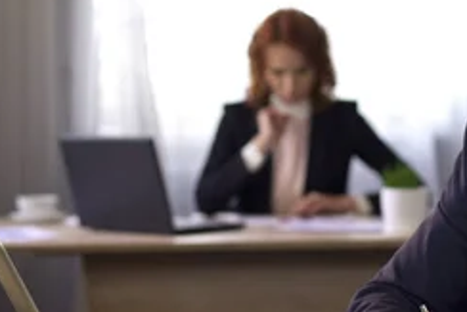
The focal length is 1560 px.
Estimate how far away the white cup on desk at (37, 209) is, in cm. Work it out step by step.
Edges: (11, 215), (64, 215)
Actual size ≈ 17.2 cm
Apparent size = 64 - 11 = 53 px
Distance = focal length * actual size / apparent size = 1560 * 17.2 / 53 = 506.3 cm
